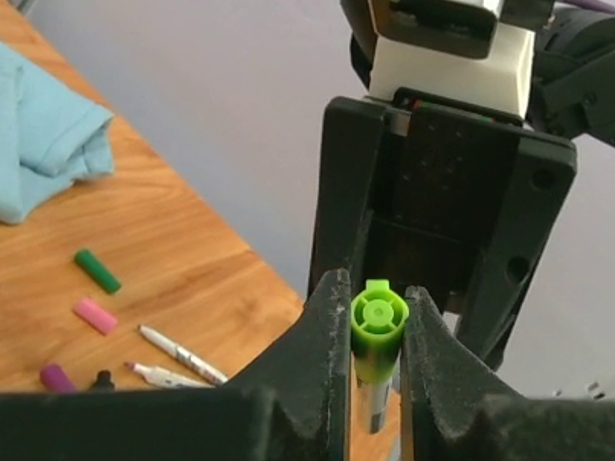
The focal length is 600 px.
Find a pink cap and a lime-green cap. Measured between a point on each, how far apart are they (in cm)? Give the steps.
Pink cap: at (87, 309), depth ≈ 43.1 cm
Lime-green cap: at (379, 312), depth ≈ 12.1 cm
Gap across the image ≈ 21.9 cm
Depth gap = 43.1 - 12.1 = 31.0 cm
Straight-line distance = sqrt(gap across the image^2 + depth gap^2) = sqrt(21.9^2 + 31.0^2) = 38.0 cm
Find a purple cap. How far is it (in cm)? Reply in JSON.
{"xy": [54, 376], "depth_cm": 36.4}
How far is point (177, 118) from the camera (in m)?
0.771
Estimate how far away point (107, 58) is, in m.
0.777
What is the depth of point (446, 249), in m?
0.230
